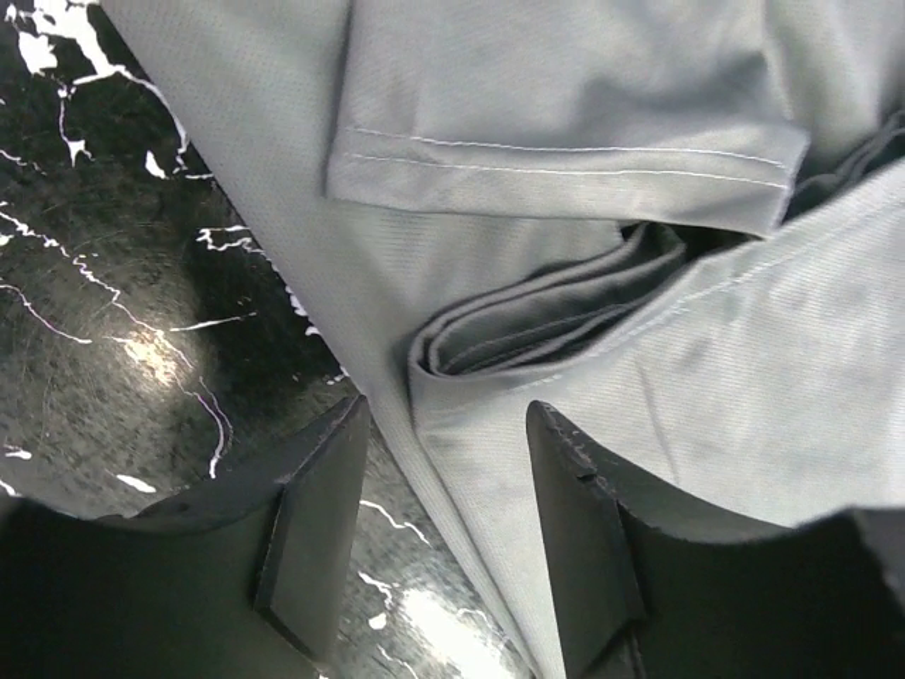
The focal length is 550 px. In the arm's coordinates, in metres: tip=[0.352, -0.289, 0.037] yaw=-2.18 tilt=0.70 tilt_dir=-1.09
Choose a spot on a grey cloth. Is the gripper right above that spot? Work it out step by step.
Grey cloth: pixel (745, 378)
Going straight down, the gripper lands at: (426, 395)
Gap right in the image ≈ 0.119 m
Gap up in the image ≈ -0.005 m (as if seen from straight overhead; perspective puts the point's pixel above the landing spot)
Image right, in the arm's axes = (cos(yaw), sin(yaw)) = (cos(-2.18), sin(-2.18)) = (-0.572, -0.820)
Image up, in the arm's axes = (-sin(yaw), cos(yaw)) = (0.820, -0.572)
Move = gap right × image right + gap up × image up = 0.119 × (-0.572, -0.820) + (-0.005) × (0.820, -0.572) = (-0.072, -0.095) m
Target = tip + move = (0.352, -0.289) + (-0.072, -0.095) = (0.280, -0.384) m
Length of the move = √((-0.072)² + (-0.095)²) = 0.119 m
Lined up (within 0.02 m)? 0.119 ≥ 0.02, so no
